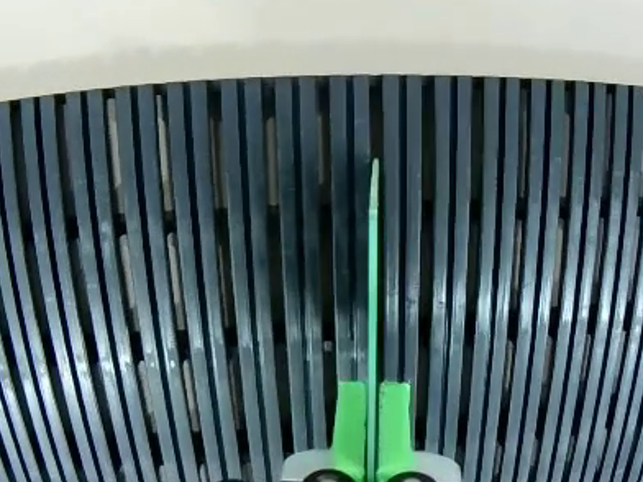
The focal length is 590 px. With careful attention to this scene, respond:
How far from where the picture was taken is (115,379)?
0.191 metres

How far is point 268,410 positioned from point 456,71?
5.30 inches

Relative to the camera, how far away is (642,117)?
18.0 centimetres

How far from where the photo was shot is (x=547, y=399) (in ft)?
0.680

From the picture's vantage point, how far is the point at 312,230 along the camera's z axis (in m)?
0.182

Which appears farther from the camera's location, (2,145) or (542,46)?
(542,46)

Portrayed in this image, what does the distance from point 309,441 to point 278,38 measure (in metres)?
0.141

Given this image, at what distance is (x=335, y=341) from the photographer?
0.194 m

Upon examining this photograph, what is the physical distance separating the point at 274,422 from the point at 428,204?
92mm

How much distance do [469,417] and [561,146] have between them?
102 mm

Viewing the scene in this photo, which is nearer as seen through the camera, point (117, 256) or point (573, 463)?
point (117, 256)

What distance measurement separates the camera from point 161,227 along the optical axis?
17.8 centimetres

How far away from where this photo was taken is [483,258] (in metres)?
0.190

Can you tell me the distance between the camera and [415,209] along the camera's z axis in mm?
184

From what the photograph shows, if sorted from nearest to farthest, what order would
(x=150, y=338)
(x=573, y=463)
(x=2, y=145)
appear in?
(x=2, y=145)
(x=150, y=338)
(x=573, y=463)

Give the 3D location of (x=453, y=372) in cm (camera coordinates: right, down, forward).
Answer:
(4.6, 4.6, 19.8)

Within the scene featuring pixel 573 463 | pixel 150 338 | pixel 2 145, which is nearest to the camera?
pixel 2 145

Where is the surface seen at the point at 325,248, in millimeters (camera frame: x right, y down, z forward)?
(1, 2, 188)

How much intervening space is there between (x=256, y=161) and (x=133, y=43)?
0.202 feet

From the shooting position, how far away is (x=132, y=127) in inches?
6.63

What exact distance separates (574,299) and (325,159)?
0.102 meters

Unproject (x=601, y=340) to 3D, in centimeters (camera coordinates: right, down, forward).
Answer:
(10.4, 3.7, 20.0)

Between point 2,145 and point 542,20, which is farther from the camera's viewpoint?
point 542,20
